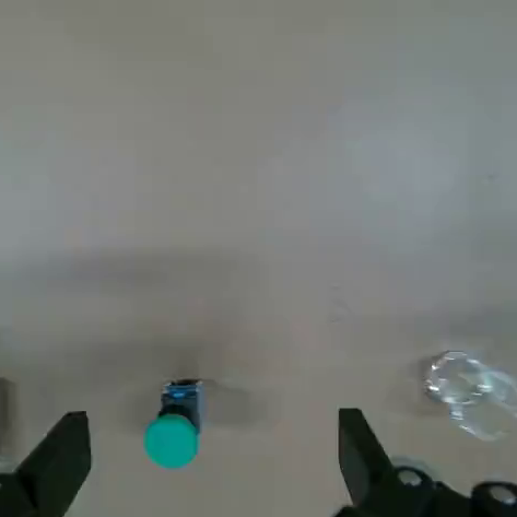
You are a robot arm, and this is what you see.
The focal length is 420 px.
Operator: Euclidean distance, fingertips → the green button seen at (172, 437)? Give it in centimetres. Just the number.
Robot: 16.2
